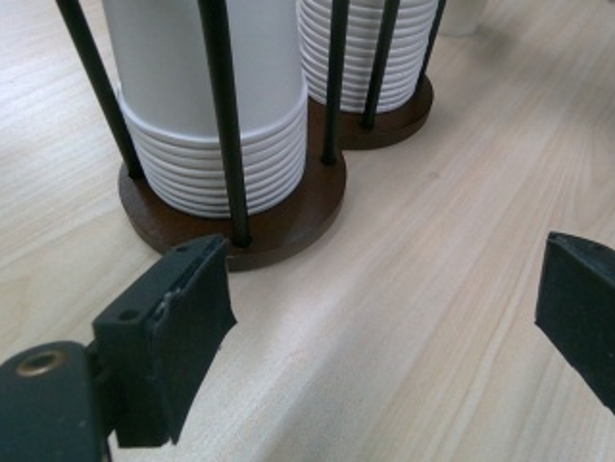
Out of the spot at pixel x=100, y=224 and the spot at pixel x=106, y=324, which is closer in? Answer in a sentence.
It looks like the spot at pixel x=106, y=324 is nearer.
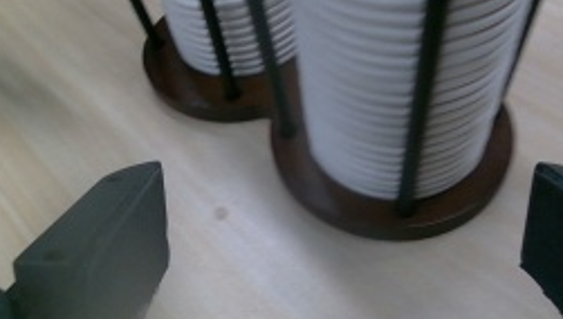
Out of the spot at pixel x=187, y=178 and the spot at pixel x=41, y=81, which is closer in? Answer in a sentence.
It looks like the spot at pixel x=187, y=178 is nearer.
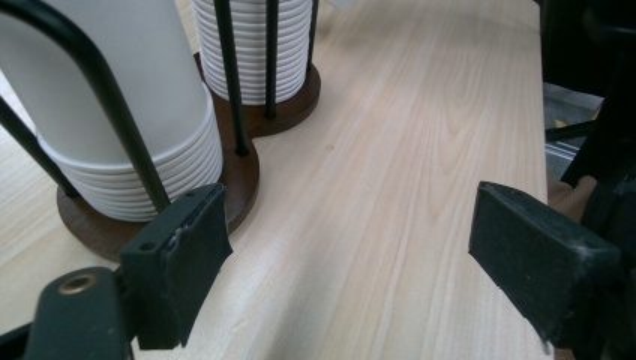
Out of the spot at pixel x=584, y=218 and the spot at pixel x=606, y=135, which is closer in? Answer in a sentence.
It looks like the spot at pixel x=584, y=218 is nearer.
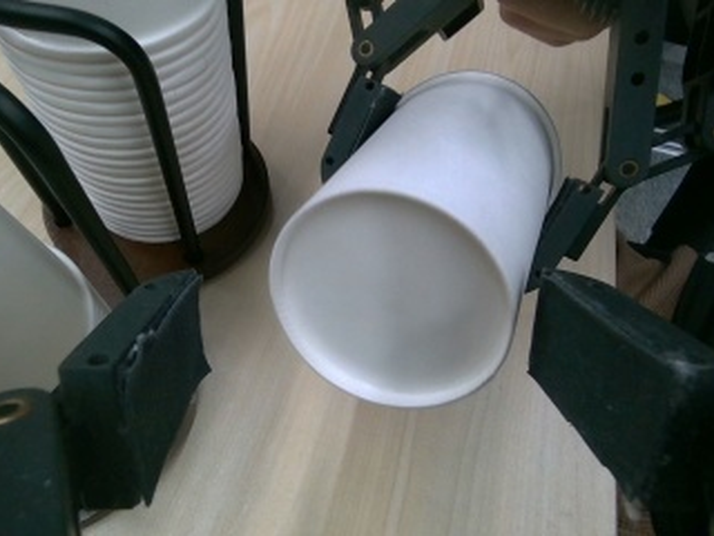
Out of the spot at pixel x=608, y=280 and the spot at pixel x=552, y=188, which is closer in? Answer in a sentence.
It looks like the spot at pixel x=552, y=188 is nearer.
